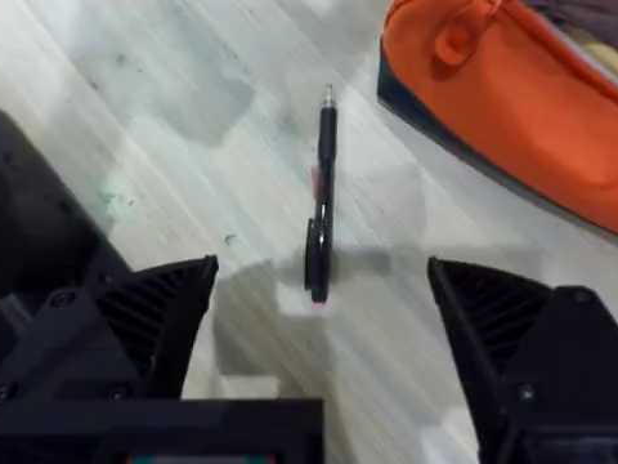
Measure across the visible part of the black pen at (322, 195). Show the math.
Physical size ≈ 14.6 cm
Edges: (314, 303), (331, 85)
Size in the image = √((331 − 314)² + (303 − 85)²) = 219 px
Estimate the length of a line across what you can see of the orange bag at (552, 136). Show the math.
Physical size ≈ 7.0 cm
Edges: (518, 179), (601, 76)
Size in the image = √((601 − 518)² + (179 − 76)²) = 132 px
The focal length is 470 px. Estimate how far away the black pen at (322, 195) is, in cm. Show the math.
Distance from the camera = focal length × physical size / size in the image = 470 × 14.6 / 219 = 31.3 cm
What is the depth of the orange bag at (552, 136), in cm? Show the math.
Distance from the camera = focal length × physical size / size in the image = 470 × 7.0 / 132 = 24.9 cm
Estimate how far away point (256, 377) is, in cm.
31.5
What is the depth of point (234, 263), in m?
0.32
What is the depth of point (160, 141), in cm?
33.0
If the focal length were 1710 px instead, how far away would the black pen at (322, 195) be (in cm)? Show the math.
Distance from the camera = focal length × physical size / size in the image = 1710 × 14.6 / 219 = 114.0 cm
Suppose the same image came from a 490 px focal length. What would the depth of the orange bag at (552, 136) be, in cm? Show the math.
Distance from the camera = focal length × physical size / size in the image = 490 × 7.0 / 132 = 26.0 cm
